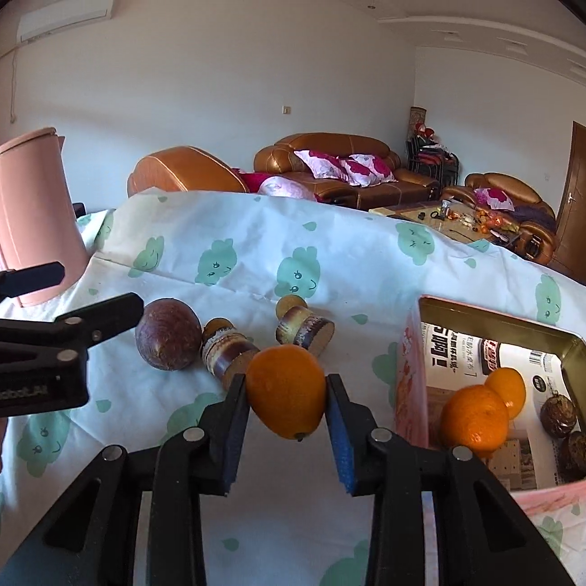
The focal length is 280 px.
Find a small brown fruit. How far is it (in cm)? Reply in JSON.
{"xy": [169, 328], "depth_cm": 16.8}
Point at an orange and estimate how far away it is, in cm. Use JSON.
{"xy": [285, 379], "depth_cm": 10.1}
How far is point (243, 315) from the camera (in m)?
0.239
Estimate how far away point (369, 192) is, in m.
2.178
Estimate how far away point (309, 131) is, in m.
2.534
